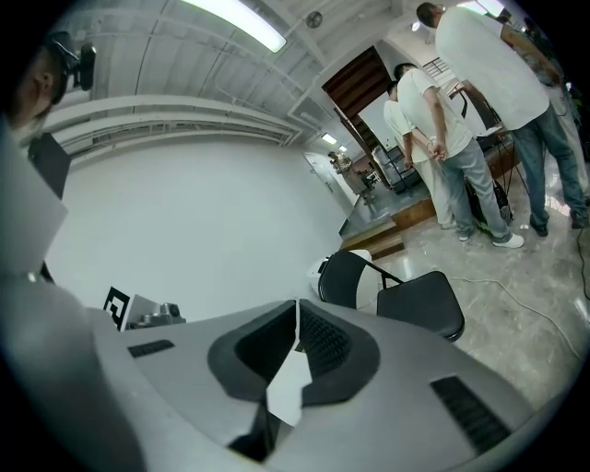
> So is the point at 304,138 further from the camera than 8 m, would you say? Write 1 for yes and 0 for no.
0
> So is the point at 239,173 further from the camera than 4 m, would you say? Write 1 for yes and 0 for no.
0
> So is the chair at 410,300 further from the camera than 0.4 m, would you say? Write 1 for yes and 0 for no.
1
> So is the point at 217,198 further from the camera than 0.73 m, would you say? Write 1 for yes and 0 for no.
1
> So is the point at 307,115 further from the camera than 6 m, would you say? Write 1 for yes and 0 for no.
0
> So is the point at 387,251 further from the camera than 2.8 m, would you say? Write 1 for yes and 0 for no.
0
